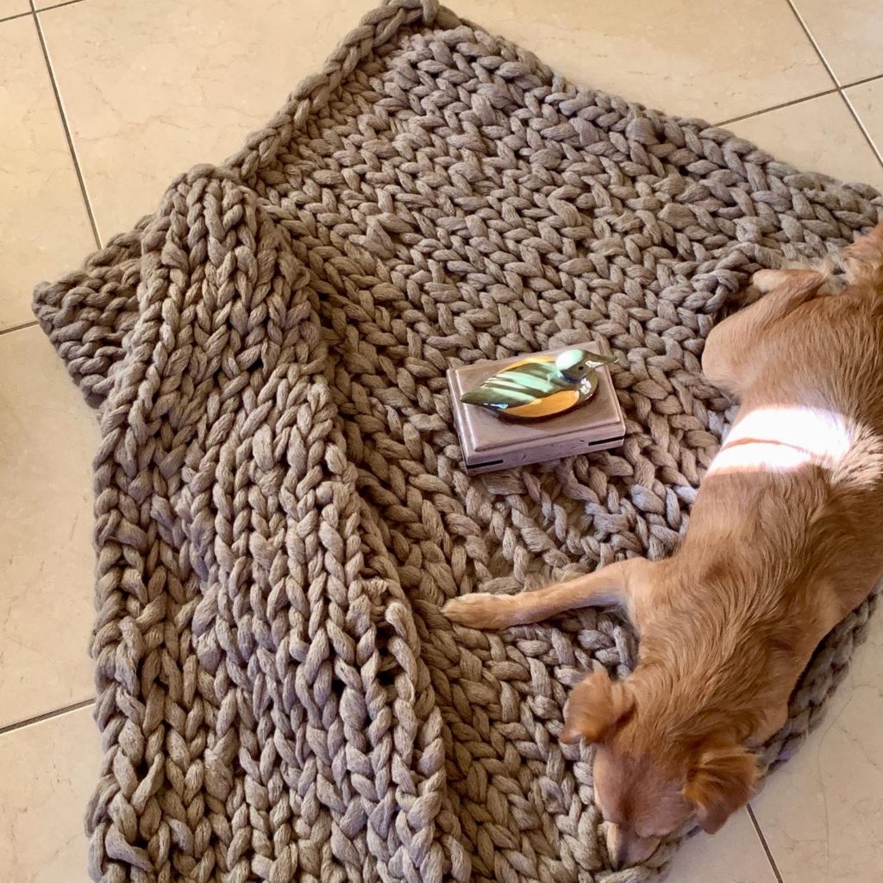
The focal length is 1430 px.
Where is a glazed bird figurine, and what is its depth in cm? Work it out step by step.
Location: (540, 385)
Edges: (462, 401), (616, 360)
Span in the image = sqrt((616 - 462)**2 + (401 - 360)**2) = 159 px
Actual span ~ 12.5 cm
Depth = focal length * actual span / span in the image = 1430 * 12.5 / 159 = 112.4 cm
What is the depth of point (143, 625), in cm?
108.5
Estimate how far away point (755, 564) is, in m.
1.030
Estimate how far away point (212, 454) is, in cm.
113.0
